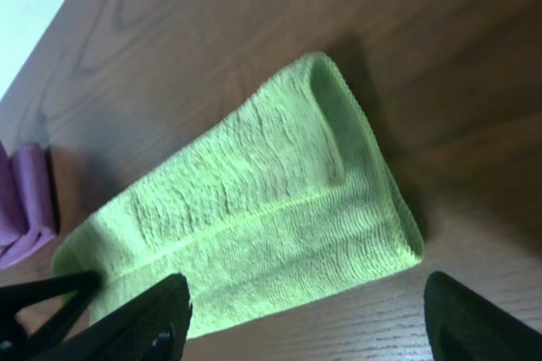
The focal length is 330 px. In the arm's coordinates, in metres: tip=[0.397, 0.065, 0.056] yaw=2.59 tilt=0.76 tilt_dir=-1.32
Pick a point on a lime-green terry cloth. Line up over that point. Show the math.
Lime-green terry cloth: pixel (270, 215)
Where the gripper would land: (374, 268)
Error right in the picture ≈ -0.057 m
Error up in the picture ≈ 0.021 m
Picture right, in the arm's axes = (cos(yaw), sin(yaw)) = (cos(2.59), sin(2.59)) = (-0.852, 0.524)
Picture up, in the arm's axes = (-sin(yaw), cos(yaw)) = (-0.524, -0.852)
Move = error right × picture right + error up × picture up = -0.057 × (-0.852, 0.524) + 0.021 × (-0.524, -0.852) = (0.038, -0.048) m
Target = tip + move = (0.397, 0.065) + (0.038, -0.048) = (0.435, 0.017) m
Distance to move = √(0.038² + (-0.048)²) = 0.061 m
Lined up before moving (within 0.02 m)? 0.061 ≥ 0.02, so no
